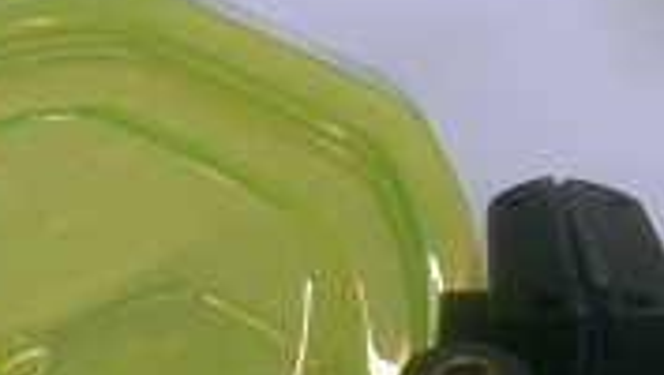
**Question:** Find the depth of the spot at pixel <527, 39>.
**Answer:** The spot at pixel <527, 39> sits 19.6 cm from the camera.

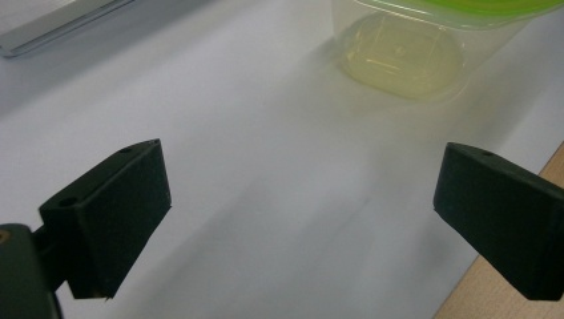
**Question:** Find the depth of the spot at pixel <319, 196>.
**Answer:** The spot at pixel <319, 196> sits 12.8 cm from the camera.

